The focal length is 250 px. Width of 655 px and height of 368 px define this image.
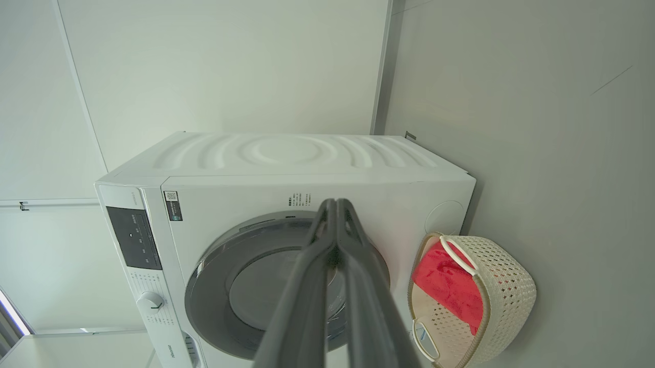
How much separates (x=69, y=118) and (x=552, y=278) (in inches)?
57.86

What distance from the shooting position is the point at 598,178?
0.365 m

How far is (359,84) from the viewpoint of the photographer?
0.976m

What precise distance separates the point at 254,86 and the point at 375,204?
2.330ft

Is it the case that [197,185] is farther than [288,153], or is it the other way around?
[288,153]

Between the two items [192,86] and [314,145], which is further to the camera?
[192,86]

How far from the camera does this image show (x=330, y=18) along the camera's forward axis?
860 millimetres

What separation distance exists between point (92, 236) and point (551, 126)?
1563 millimetres

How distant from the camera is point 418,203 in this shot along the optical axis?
0.536m

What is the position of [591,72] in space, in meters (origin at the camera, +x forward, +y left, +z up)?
(0.353, -0.401, 0.197)

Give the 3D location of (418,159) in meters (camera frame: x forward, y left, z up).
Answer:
(0.654, -0.241, 0.114)

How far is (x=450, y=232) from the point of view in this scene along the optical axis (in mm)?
576

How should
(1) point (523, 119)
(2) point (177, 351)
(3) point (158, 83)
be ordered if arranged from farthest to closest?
(3) point (158, 83)
(2) point (177, 351)
(1) point (523, 119)

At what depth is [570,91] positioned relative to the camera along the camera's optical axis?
39.0 cm

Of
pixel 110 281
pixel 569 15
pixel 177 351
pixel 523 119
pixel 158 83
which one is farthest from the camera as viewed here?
pixel 110 281

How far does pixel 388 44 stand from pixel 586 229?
33.56 inches

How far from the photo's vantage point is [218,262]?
48.6 cm

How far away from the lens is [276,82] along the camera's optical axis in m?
0.941

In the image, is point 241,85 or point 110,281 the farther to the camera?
point 110,281

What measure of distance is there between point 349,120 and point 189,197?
0.756 meters

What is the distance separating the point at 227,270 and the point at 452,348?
0.538 m

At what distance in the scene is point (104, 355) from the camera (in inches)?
48.75

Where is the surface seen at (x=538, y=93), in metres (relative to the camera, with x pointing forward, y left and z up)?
(0.444, -0.390, 0.202)
